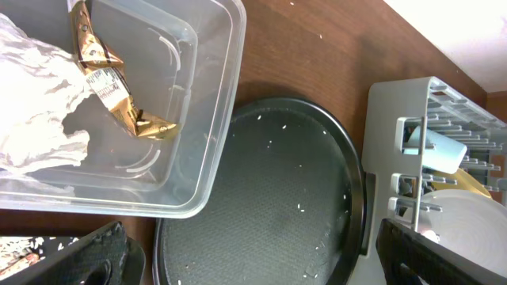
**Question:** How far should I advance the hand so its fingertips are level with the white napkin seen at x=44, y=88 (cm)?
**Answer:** ~13.0 centimetres

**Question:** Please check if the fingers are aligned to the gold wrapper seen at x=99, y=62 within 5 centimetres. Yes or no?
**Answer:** no

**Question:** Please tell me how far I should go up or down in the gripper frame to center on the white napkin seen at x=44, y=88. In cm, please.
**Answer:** up: 2.2 centimetres

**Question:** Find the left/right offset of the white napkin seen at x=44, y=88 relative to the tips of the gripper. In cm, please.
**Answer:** left: 16.6 centimetres

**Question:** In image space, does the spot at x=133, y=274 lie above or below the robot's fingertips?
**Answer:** below

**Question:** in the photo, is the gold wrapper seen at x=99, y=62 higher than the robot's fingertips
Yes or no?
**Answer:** yes

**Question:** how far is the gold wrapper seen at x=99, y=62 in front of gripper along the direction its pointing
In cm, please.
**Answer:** ~15.3 centimetres

